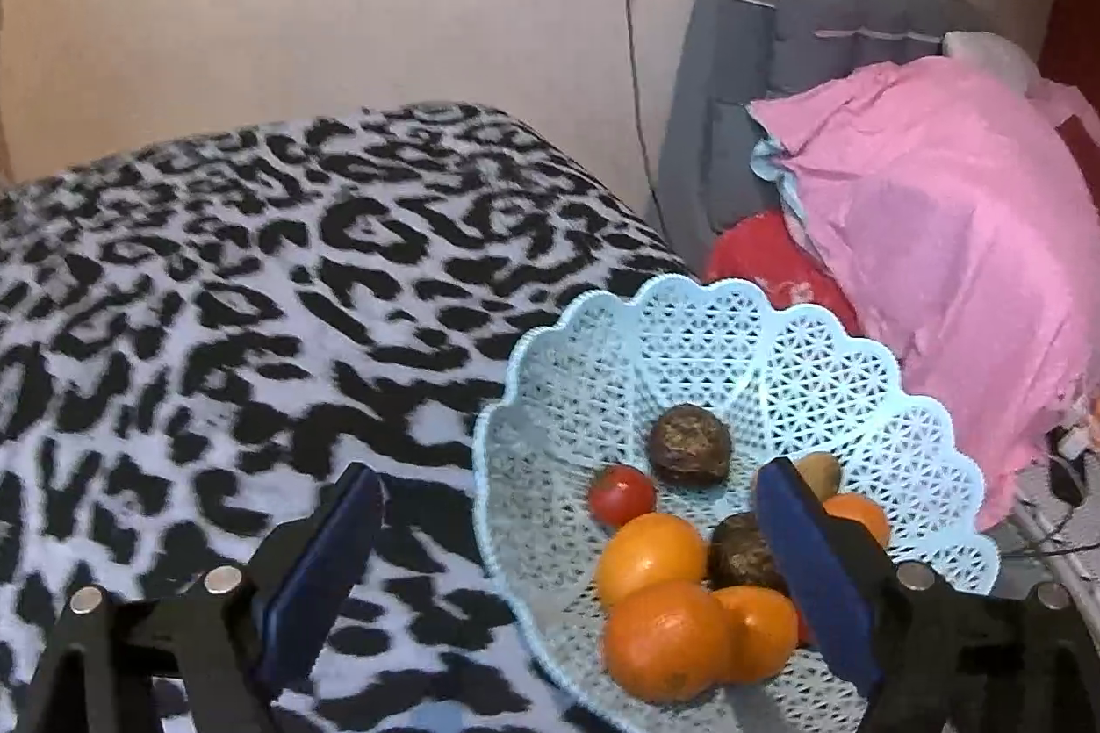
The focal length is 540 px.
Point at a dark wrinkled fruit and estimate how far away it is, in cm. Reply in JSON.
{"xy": [691, 445], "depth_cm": 21.7}
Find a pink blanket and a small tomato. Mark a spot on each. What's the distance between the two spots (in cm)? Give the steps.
Pink blanket: pixel (952, 233), depth ≈ 75.5 cm
Small tomato: pixel (621, 493), depth ≈ 19.8 cm
Offset in the image plane ≈ 68.1 cm
Depth offset = 75.5 - 19.8 = 55.7 cm
Distance = √(offset in the image plane² + depth offset²) = √(68.1² + 55.7²) = 88.0 cm
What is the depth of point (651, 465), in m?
0.22
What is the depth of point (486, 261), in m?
0.32
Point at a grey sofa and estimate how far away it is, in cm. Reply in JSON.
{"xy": [715, 110], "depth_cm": 122.1}
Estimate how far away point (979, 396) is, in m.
0.71
